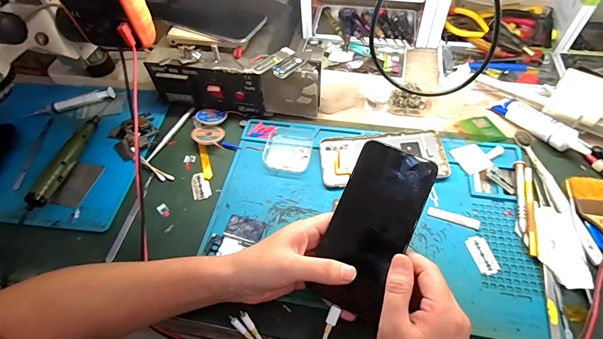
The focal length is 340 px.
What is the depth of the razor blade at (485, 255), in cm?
37.2
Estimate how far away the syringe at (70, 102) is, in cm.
53.5
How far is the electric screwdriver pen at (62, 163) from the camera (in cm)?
45.9
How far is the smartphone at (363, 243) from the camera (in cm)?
32.7
